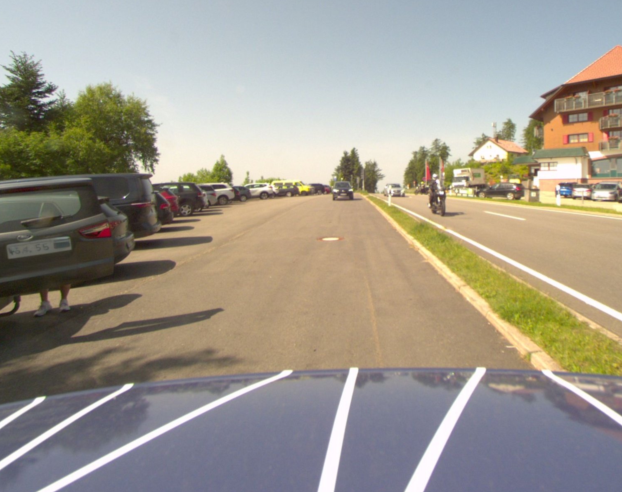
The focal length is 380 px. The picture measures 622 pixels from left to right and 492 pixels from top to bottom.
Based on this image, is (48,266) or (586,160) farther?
(586,160)

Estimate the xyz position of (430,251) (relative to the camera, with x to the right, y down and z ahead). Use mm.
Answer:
(2546, 114, 7771)

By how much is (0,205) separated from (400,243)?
10.0 metres

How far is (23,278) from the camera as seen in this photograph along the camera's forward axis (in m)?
3.87

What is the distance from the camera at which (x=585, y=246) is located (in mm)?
7976

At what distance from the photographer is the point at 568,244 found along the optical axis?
8428 millimetres

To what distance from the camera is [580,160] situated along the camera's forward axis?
1787 inches

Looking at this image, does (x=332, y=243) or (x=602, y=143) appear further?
(x=602, y=143)

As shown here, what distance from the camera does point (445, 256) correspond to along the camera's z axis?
7.27m

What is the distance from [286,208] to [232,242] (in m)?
12.0

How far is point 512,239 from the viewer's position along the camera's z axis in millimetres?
9342

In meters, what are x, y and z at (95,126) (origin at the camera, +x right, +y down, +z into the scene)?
(-13.17, -7.50, 24.05)

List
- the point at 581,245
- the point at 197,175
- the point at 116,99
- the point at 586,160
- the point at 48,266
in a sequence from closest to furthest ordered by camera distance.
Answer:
the point at 48,266 → the point at 581,245 → the point at 116,99 → the point at 197,175 → the point at 586,160

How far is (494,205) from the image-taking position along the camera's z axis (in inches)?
831

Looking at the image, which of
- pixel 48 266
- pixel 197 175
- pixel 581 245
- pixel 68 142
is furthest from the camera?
pixel 197 175

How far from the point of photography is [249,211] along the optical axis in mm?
21735

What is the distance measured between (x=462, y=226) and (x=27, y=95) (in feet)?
83.8

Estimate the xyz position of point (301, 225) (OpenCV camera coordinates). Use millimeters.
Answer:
(-258, -798, 14228)

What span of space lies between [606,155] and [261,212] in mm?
48388

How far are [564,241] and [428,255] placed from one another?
4095 millimetres

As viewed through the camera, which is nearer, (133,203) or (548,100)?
(133,203)

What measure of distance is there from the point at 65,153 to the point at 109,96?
8.26 metres

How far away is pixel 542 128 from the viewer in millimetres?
50154
